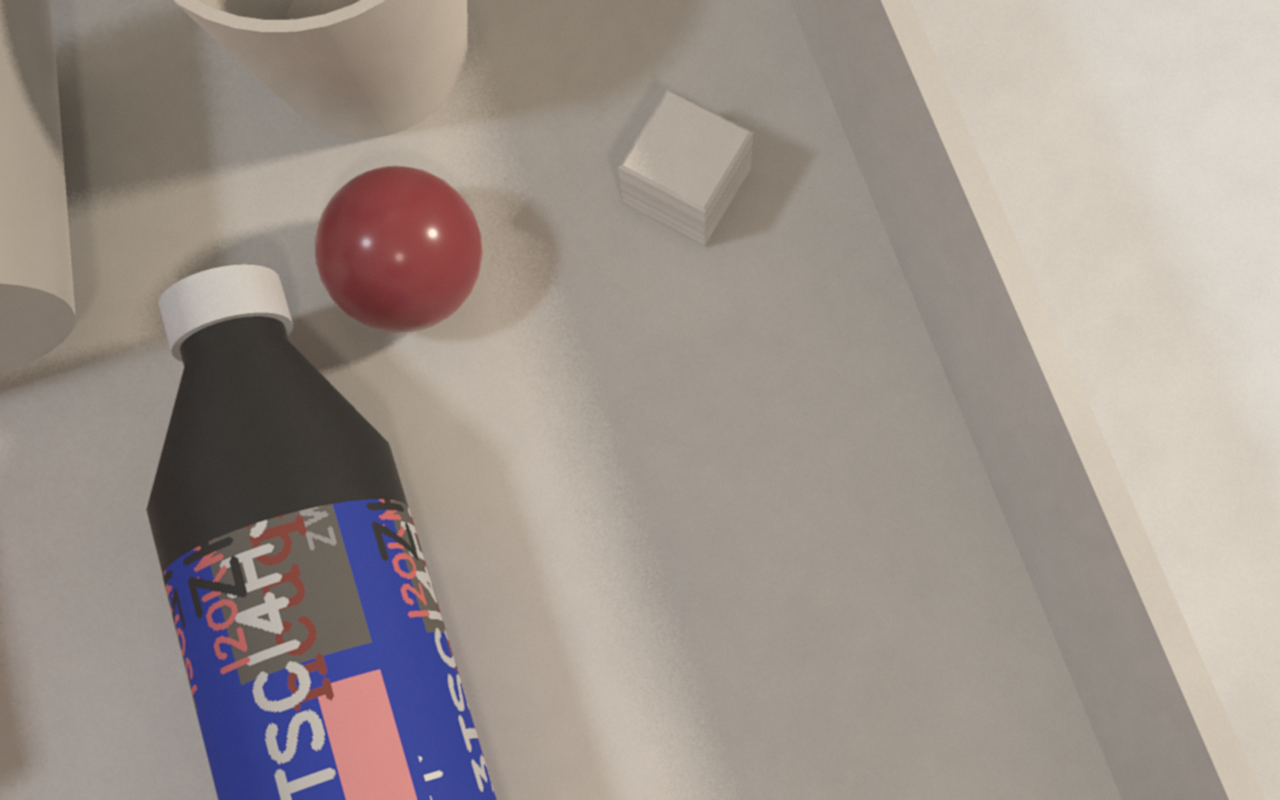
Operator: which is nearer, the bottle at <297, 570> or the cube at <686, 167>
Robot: the bottle
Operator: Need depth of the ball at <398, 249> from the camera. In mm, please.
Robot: 338 millimeters
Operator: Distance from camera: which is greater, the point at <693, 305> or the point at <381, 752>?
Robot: the point at <693, 305>
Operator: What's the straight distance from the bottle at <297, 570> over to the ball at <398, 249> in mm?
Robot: 84 millimeters
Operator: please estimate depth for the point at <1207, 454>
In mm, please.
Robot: 362 millimeters
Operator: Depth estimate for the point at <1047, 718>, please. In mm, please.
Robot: 344 millimeters
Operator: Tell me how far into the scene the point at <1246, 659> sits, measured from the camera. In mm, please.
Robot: 348 millimeters
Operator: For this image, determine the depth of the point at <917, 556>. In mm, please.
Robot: 355 millimeters
